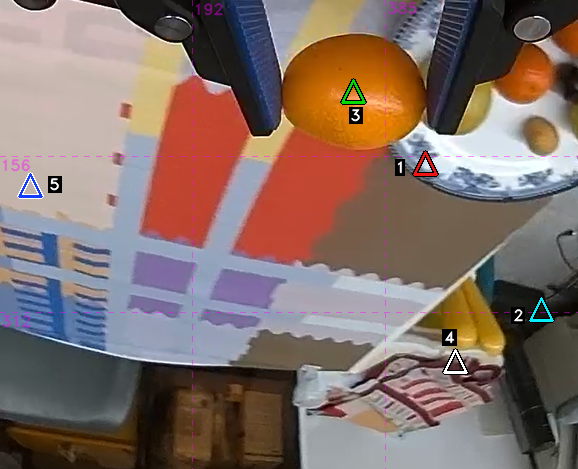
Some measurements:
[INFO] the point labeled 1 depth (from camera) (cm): 35.0
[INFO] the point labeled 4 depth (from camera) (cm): 127.7
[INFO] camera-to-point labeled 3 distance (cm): 11.5
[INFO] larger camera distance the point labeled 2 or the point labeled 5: point labeled 2
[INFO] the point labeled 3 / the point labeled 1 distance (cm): 25.0
